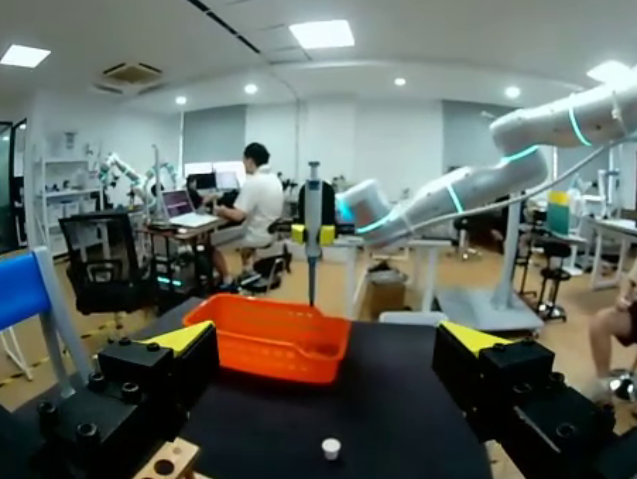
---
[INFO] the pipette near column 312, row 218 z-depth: 0.45 metres
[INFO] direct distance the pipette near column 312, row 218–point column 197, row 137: 6.29 metres
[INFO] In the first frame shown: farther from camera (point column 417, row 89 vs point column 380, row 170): Point column 380, row 170
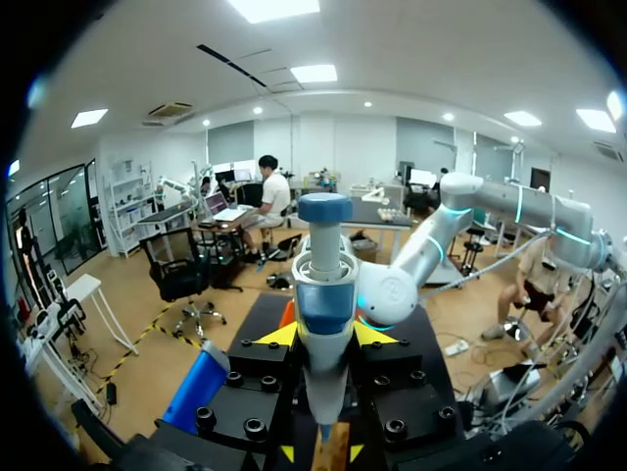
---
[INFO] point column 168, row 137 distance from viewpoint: 3.56 metres
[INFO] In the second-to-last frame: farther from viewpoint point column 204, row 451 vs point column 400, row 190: Point column 400, row 190
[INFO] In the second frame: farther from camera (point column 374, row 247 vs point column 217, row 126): Point column 217, row 126
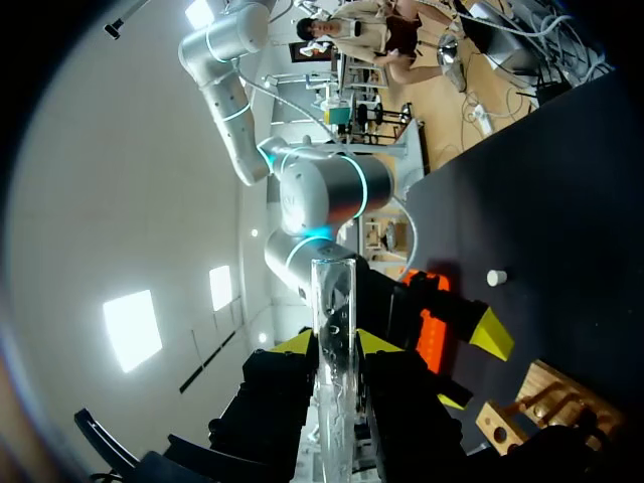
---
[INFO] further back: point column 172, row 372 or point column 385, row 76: Point column 385, row 76
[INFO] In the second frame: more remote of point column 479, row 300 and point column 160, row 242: Point column 479, row 300
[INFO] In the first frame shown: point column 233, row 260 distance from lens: 3.31 metres
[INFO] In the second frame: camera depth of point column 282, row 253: 2.08 metres
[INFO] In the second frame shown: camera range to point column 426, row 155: 4.62 metres
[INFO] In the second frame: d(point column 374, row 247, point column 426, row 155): 3.89 metres
